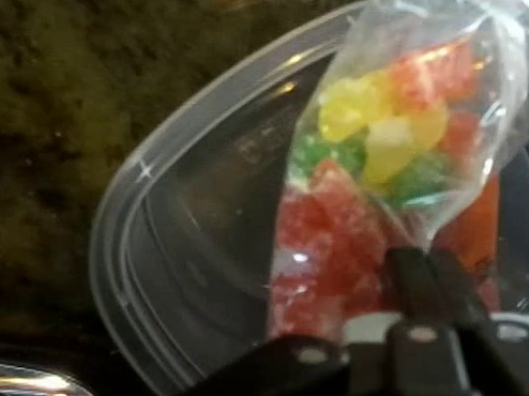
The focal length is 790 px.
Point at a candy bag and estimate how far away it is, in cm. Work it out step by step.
Position in the image: (418, 122)
Edge pixels: (309, 103), (502, 166)
Span in pixels = √((502 - 309)² + (166 - 103)²) = 203 px
Real span ≈ 4.2 cm
Distance = focal length · real span / span in pixels = 790 · 4.2 / 203 = 16.3 cm
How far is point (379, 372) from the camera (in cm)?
12.3
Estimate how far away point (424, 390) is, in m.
0.106
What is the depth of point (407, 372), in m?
0.114
